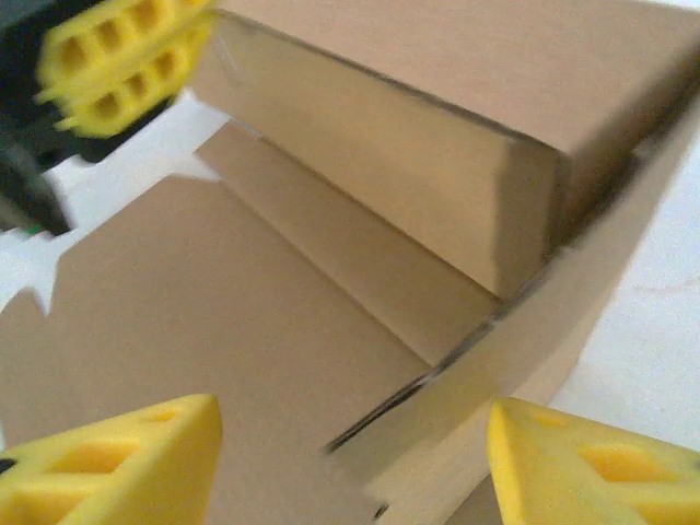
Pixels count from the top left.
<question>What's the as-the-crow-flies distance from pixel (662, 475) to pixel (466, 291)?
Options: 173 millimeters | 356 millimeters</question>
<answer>173 millimeters</answer>
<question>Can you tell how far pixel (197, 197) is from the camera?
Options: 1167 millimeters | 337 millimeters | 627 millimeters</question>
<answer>337 millimeters</answer>
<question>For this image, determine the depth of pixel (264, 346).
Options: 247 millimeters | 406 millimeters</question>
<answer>247 millimeters</answer>
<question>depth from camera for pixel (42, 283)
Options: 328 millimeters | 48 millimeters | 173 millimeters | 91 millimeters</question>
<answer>328 millimeters</answer>
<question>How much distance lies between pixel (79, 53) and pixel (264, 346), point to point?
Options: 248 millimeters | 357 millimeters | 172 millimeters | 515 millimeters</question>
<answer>172 millimeters</answer>
